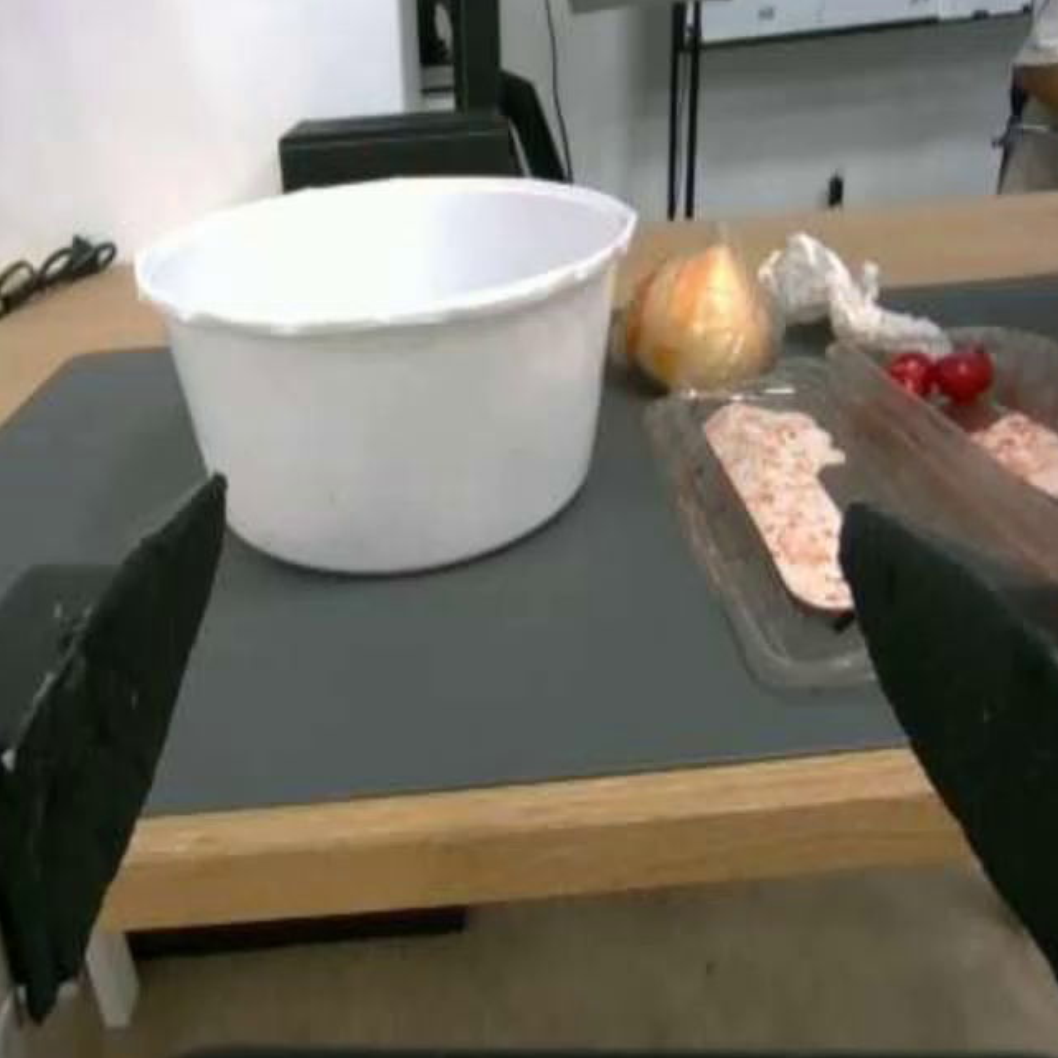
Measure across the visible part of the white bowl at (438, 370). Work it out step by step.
Real span ≈ 17.2 cm
Endpoints: (188, 401), (604, 350)
Span in pixels = √((604 - 188)² + (401 - 350)²) = 419 px
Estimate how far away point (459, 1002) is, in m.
1.08
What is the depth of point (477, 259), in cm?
46.2
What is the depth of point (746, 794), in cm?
23.5
